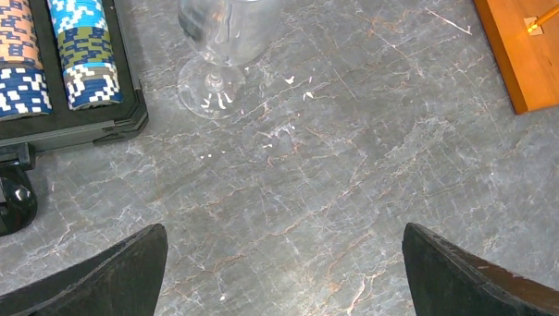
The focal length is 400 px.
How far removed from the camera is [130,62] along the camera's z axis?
1.104ft

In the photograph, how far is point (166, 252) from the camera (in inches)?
5.67

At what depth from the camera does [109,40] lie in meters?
0.34

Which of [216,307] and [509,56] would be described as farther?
[509,56]

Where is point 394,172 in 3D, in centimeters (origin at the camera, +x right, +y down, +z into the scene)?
(12.5, 1.6, 42.9)

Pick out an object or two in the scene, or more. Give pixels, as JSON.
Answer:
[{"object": "clear glass", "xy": [229, 6]}]

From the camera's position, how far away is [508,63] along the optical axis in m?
0.49

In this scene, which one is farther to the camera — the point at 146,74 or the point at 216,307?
the point at 146,74

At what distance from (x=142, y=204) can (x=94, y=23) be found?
154 mm

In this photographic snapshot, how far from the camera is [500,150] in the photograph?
47.1 cm

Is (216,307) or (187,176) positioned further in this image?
(187,176)

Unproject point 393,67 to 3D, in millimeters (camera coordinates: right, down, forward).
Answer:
(132, -103, 463)

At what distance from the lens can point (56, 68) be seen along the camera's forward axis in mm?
321

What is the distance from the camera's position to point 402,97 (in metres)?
0.46

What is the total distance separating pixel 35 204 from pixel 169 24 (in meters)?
0.21

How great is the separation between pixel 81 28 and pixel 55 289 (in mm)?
285

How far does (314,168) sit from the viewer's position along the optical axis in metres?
0.41

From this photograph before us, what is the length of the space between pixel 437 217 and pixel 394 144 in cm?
9.2
